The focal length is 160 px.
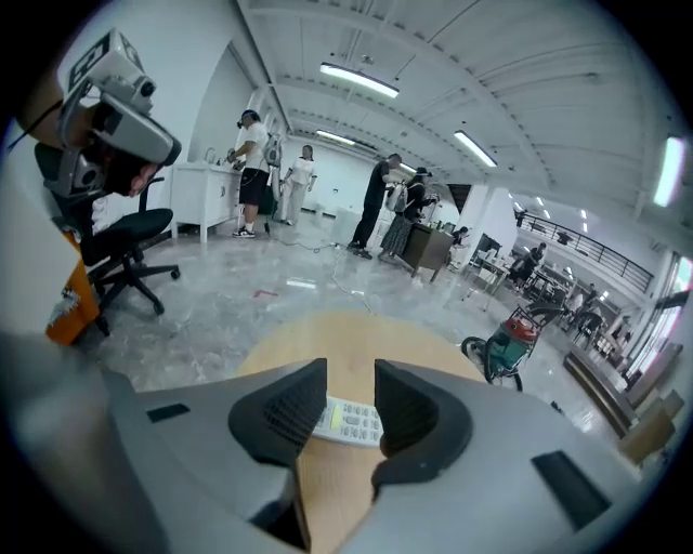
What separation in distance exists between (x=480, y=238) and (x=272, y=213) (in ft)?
17.214

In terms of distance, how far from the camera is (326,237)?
9.674 feet

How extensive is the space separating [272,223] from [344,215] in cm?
140.5

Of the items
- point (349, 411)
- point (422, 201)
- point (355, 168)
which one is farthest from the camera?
point (355, 168)

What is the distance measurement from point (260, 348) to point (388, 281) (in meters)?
1.768

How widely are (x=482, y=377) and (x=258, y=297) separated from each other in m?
1.178

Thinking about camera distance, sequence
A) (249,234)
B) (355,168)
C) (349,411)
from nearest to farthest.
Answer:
(349,411)
(249,234)
(355,168)

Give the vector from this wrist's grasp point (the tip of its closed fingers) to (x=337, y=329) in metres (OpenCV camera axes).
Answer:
(-0.018, 0.052, 0.222)

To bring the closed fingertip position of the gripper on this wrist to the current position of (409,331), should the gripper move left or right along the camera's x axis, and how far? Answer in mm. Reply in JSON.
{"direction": "right", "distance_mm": 160}

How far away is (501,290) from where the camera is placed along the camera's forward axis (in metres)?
2.919

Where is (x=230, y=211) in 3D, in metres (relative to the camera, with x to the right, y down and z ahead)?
(-1.594, -0.900, 1.811)

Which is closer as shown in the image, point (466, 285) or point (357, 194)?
point (466, 285)

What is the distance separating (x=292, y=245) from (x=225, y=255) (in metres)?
0.900

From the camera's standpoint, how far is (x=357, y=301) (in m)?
1.334

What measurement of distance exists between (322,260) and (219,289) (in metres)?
1.153

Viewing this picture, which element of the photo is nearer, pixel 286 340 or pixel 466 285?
pixel 286 340

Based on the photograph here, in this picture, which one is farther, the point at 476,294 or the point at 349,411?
the point at 476,294

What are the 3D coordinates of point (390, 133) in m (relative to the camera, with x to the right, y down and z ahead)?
(1.078, -3.825, 3.394)

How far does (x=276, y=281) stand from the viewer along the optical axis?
123.7 cm

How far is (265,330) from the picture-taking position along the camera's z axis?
79.7 centimetres

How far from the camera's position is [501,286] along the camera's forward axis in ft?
9.663

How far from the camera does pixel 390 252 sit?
2579 millimetres

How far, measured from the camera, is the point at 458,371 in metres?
0.295

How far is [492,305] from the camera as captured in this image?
7.731ft

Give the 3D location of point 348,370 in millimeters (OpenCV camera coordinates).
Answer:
(-2, 151, 248)

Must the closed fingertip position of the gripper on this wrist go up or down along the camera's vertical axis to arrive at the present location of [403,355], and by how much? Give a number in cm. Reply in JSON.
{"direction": "down", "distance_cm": 10.5}

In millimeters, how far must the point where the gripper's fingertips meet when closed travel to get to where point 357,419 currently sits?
133
